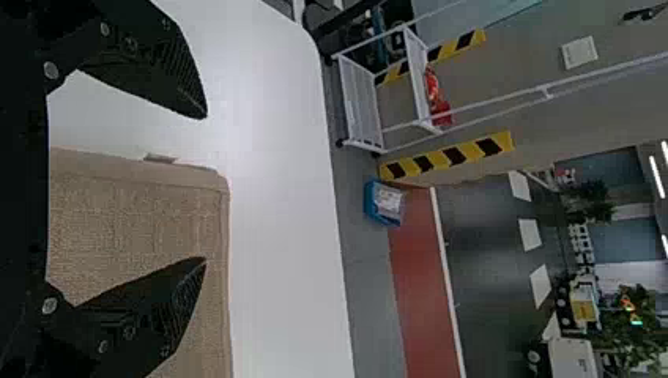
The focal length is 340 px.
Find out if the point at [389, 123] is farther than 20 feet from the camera nope
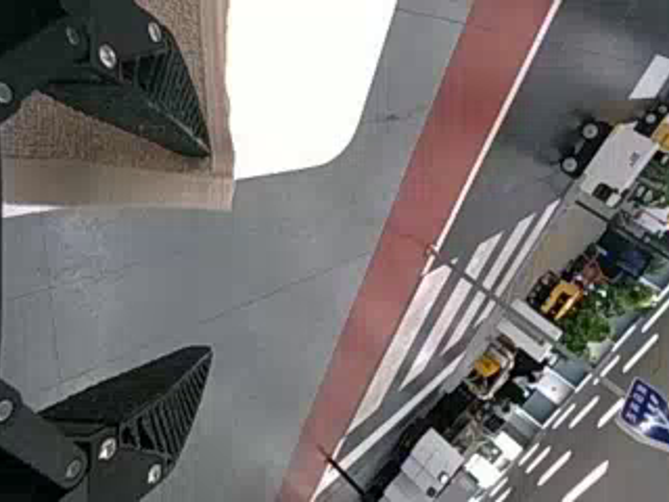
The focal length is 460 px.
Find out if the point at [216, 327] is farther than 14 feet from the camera nope
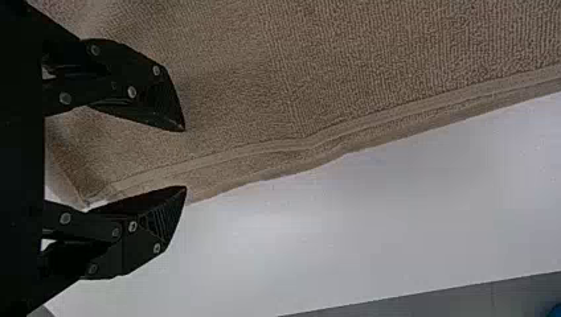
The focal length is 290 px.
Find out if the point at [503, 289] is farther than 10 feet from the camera nope
